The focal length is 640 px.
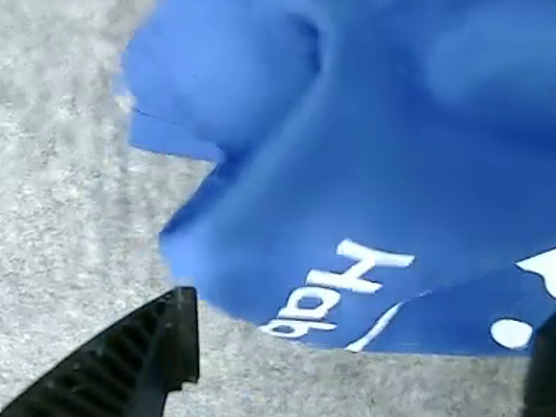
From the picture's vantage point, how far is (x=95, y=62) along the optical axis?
0.18 metres

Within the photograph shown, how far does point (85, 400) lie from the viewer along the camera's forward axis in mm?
96

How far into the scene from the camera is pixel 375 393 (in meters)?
0.23

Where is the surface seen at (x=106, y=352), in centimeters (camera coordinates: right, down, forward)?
(-2.9, 2.4, 10.7)

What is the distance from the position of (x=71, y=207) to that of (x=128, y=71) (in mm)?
47

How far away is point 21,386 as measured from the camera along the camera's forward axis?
0.733ft

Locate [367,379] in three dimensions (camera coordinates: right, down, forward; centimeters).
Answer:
(3.0, 5.9, 22.4)

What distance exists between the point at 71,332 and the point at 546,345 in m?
0.15

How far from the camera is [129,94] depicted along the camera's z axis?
18.3cm

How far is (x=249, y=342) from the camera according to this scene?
8.44 inches

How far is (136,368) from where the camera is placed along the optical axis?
0.11 metres

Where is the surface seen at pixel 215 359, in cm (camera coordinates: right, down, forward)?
(-2.1, 5.1, 21.7)

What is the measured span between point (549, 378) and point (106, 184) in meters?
0.13

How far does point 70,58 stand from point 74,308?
0.08m

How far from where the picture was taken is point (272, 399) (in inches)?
8.86

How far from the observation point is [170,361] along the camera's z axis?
120mm

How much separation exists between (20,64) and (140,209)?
0.182 ft
